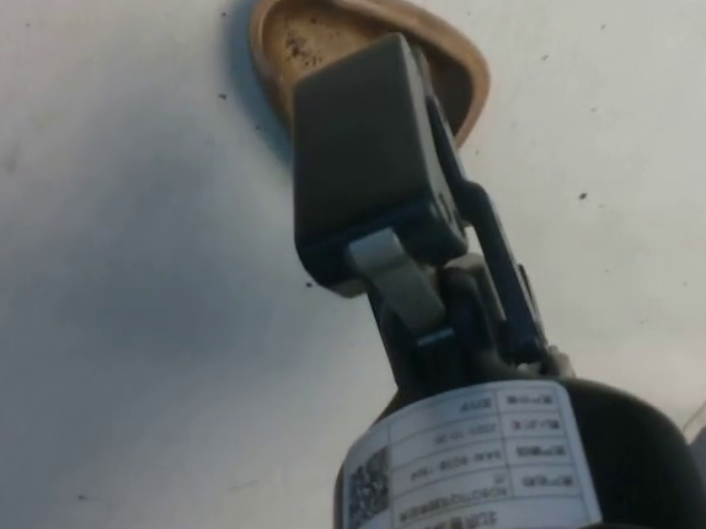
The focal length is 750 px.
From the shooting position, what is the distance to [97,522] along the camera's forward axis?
0.353 m

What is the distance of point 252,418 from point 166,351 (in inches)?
2.32

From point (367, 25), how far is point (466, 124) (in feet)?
0.188

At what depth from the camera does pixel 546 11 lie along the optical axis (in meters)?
0.313

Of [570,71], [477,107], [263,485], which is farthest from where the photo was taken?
[263,485]

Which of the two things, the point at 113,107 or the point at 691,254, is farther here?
the point at 691,254

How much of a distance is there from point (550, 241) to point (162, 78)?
199mm

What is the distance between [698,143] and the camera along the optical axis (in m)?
0.372

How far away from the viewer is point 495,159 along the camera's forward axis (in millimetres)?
336

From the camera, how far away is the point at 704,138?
14.62 inches

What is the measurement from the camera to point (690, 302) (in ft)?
1.388

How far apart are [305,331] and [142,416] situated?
82 millimetres

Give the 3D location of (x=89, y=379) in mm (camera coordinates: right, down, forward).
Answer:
(-112, 49, 318)

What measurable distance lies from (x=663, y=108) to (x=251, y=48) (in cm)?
20.2

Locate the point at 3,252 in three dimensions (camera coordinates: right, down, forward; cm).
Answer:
(-13.1, -0.4, 28.2)

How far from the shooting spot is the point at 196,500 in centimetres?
36.7

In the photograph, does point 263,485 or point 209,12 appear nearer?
point 209,12

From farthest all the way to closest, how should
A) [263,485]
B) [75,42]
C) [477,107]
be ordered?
[263,485] → [477,107] → [75,42]

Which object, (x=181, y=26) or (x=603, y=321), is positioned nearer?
(x=181, y=26)

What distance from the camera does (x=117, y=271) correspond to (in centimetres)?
30.1

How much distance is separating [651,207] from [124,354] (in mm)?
264

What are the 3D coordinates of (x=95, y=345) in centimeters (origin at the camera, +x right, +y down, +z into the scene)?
(-10.7, 3.4, 31.2)

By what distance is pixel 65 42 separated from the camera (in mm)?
258
